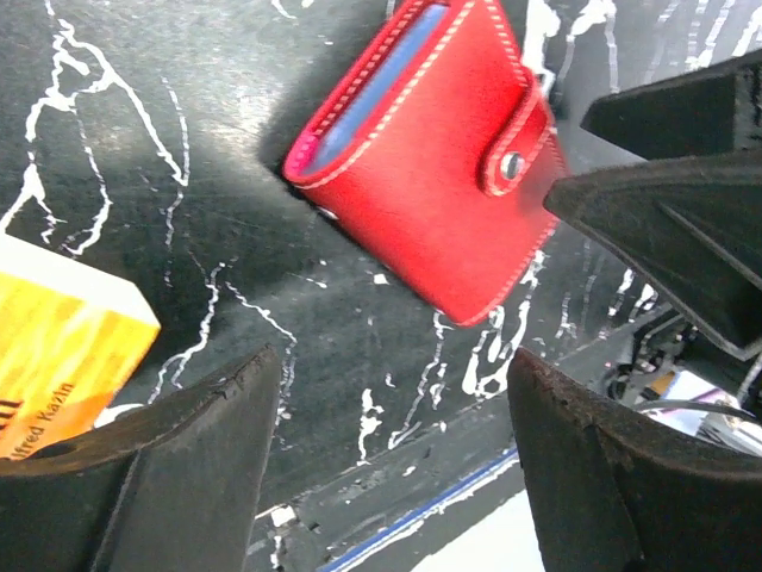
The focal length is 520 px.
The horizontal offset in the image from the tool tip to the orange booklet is seven centimetres to the left.
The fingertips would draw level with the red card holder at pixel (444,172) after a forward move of five centimetres.
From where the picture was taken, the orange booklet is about ten centimetres away.
